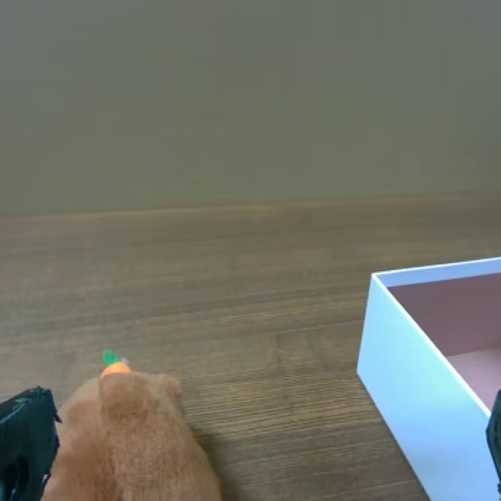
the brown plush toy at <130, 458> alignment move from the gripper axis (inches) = left 2.4 and down 3.6
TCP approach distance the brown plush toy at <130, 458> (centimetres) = 6.1
